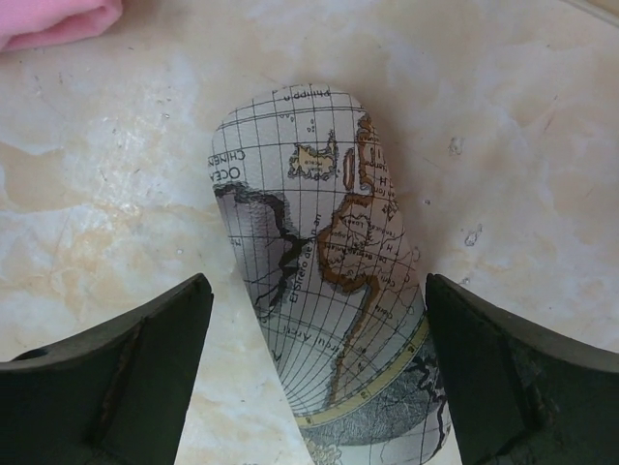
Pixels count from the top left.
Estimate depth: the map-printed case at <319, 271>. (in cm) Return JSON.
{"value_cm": 12.5}
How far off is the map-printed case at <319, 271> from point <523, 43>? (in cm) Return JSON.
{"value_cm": 11.7}
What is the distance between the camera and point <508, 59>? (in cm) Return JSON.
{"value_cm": 14.4}
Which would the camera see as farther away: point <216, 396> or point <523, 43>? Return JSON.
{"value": "point <216, 396>"}
